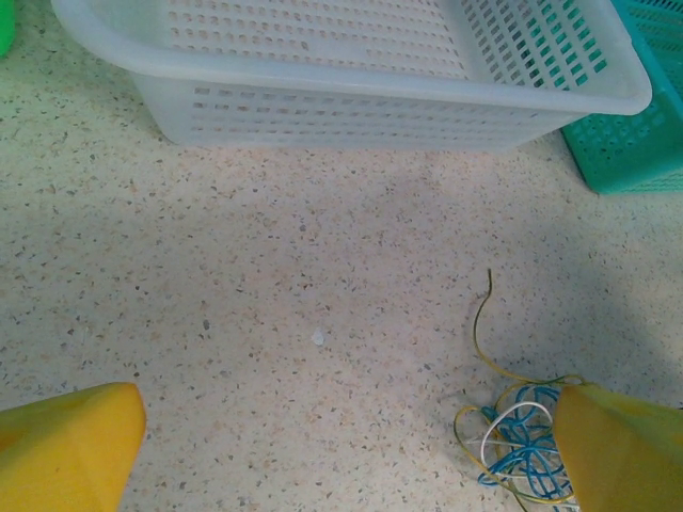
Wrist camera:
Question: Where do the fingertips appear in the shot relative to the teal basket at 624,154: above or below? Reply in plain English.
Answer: In the shot, the fingertips are below the teal basket at 624,154.

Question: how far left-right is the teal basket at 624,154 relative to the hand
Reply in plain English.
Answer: The lateral offset of the teal basket at 624,154 from the gripper fingertips is 22.7cm to the right.

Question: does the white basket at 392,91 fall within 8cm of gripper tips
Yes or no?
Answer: No

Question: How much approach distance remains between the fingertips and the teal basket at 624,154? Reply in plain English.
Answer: The teal basket at 624,154 lies ahead of the gripper tips, along the gripper axis, by 27.6cm.

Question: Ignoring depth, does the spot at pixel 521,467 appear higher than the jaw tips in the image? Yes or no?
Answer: No.

